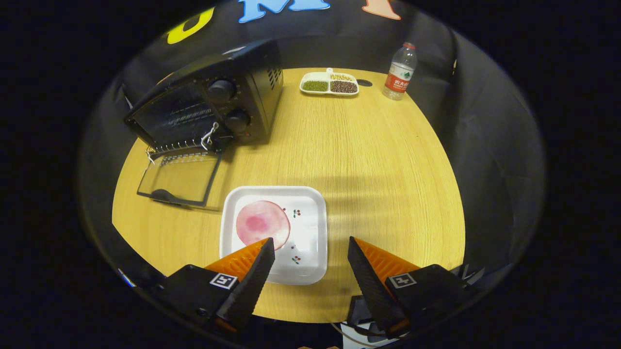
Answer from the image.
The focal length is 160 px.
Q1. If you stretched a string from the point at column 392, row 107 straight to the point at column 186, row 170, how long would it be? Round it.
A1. about 53 centimeters

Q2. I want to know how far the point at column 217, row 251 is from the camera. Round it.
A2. about 18 centimeters

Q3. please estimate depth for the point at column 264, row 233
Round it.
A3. about 19 centimeters

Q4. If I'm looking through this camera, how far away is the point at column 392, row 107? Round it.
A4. about 34 centimeters

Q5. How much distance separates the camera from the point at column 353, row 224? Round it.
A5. about 20 centimeters

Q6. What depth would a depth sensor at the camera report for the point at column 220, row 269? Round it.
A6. about 7 centimeters

